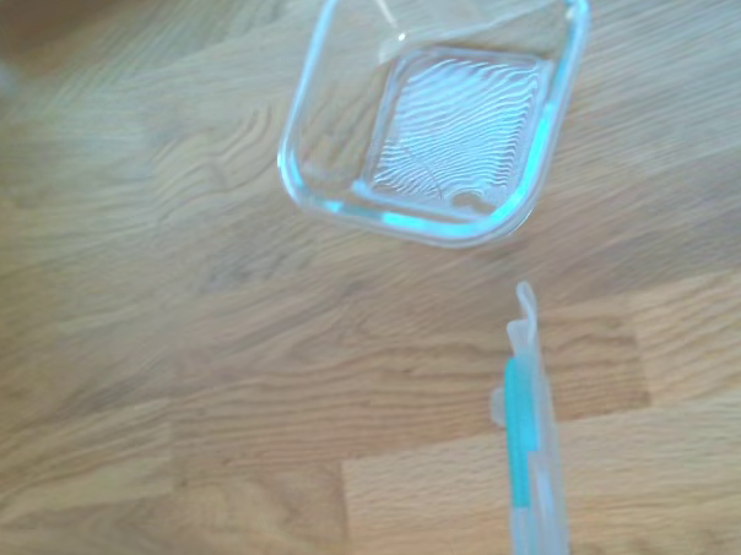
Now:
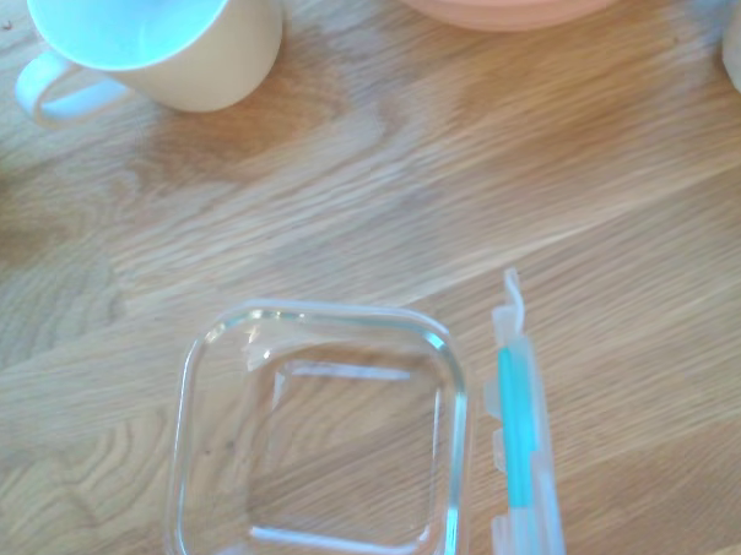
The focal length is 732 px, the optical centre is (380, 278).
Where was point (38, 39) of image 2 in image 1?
out of view
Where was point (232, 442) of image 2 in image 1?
[354, 127]
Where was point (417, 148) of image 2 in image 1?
out of view
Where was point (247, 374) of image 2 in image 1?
[377, 66]
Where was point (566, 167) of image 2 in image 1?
out of view
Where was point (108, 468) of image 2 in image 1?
[246, 143]
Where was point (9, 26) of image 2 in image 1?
out of view
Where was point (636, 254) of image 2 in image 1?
out of view
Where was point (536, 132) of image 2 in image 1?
out of view
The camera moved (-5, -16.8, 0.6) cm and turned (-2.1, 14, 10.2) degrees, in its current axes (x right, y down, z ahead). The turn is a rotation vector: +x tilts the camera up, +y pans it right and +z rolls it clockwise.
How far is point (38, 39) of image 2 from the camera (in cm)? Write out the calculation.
Same point in image 1: out of view, so can't triangulate
Estimated depth ~ 42.5 cm
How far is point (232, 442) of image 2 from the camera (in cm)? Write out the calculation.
Same point in image 1: (354, 127)
Lens distortion: small
Without the rotation = (354, 127) rotated by (2.1, -14, -10.2) degrees = (139, 115)
Parallax in y = 115 - 442 = -327 px
Pixels from centre = 115 - 278 = -163 px
Depth = (focal length * move down - pixels from centre * move ahead) / parallax = (732 * (-16.8) - (-163) * 0.6) / (-327) = (-12297.6 - (-97.8)) / (-327) = -12199.8 / (-327) = 37.3 cm
